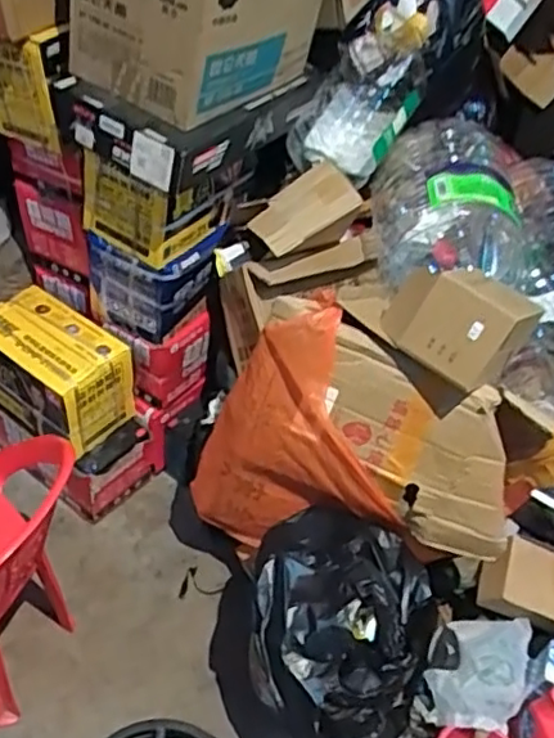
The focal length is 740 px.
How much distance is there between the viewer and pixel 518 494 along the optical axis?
129.3 centimetres

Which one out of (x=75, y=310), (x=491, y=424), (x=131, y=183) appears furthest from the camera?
(x=75, y=310)

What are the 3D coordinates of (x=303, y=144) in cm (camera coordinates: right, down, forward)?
(4.7, -44.7, 158.3)

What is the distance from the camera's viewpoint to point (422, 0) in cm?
162.6

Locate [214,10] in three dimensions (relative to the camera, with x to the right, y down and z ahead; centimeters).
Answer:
(-10.0, -52.4, 116.6)

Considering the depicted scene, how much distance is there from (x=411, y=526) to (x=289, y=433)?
0.857ft

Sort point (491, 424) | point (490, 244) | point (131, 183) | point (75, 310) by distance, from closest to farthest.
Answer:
point (491, 424) → point (131, 183) → point (490, 244) → point (75, 310)

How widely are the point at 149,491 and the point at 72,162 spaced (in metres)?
0.779

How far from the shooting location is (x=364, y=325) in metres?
1.193

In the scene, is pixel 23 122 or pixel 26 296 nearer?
pixel 23 122

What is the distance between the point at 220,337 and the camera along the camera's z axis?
1.667m

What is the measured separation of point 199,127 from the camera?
1299 mm

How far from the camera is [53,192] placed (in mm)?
1631

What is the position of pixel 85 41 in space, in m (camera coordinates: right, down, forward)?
(-0.331, -0.551, 1.307)

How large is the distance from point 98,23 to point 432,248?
0.746 metres

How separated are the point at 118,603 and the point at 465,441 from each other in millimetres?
851

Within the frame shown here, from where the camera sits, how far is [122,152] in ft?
4.208

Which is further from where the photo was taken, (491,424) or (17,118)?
(17,118)

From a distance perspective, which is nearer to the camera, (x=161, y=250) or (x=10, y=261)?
(x=161, y=250)

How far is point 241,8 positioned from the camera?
48.19 inches

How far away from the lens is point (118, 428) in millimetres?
1678

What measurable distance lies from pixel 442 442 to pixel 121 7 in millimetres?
859

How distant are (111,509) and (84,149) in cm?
82.8
